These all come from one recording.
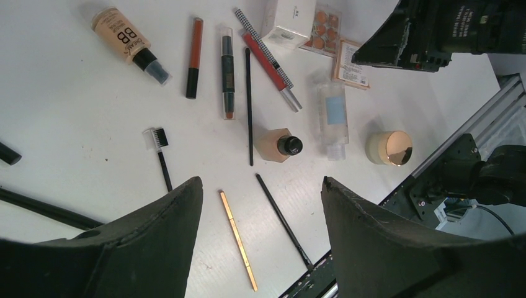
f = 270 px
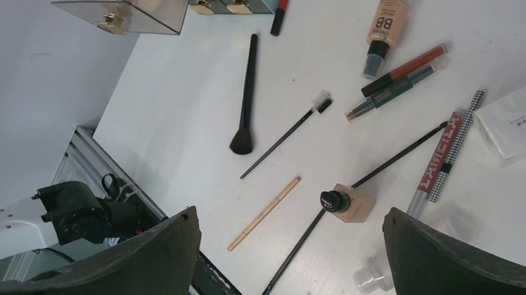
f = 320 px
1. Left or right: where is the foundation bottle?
right
